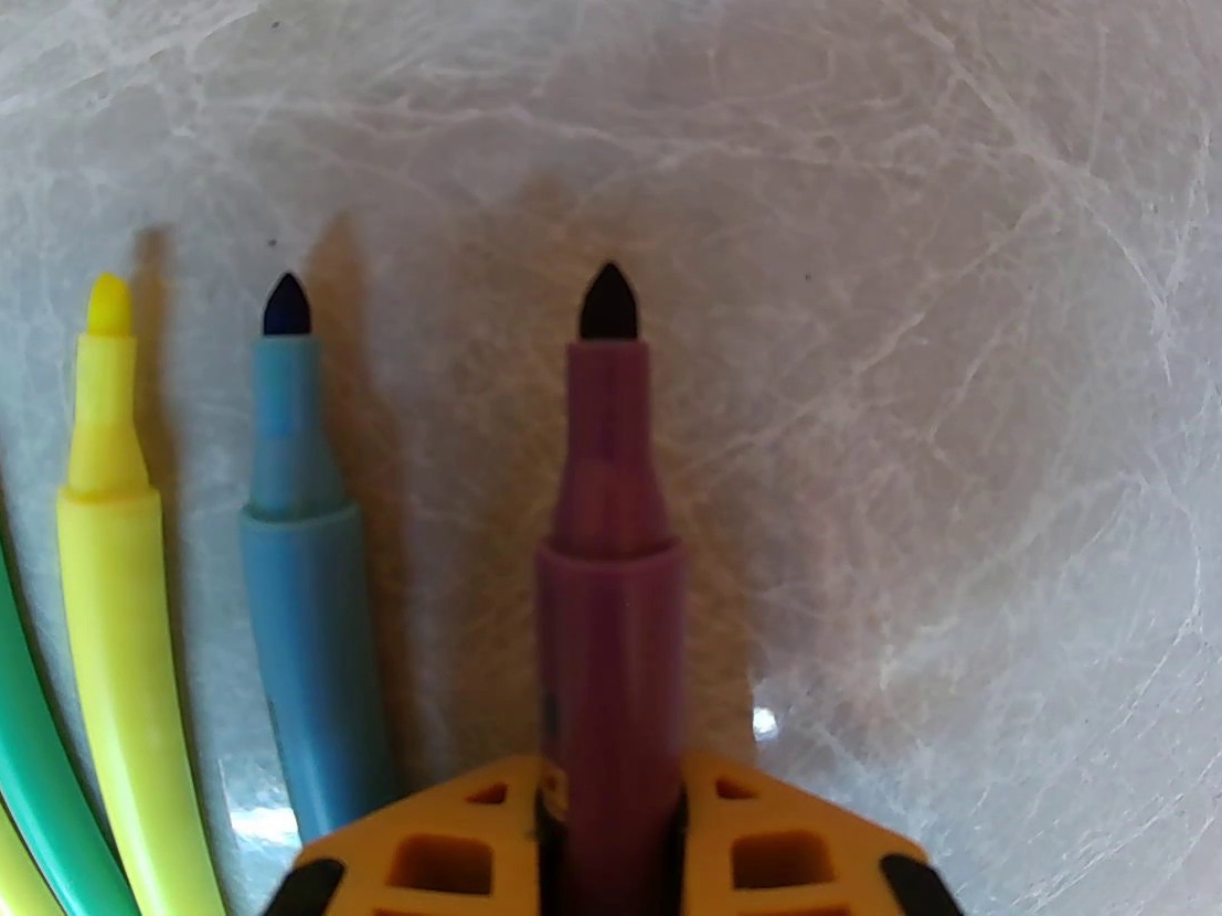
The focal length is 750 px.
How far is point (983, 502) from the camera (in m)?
0.093
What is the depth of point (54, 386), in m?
0.081
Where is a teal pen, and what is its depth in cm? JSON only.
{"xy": [303, 536], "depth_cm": 7.5}
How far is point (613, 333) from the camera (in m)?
0.075
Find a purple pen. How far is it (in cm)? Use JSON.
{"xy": [612, 556], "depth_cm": 6.8}
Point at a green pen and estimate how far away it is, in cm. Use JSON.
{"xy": [92, 890], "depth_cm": 7.7}
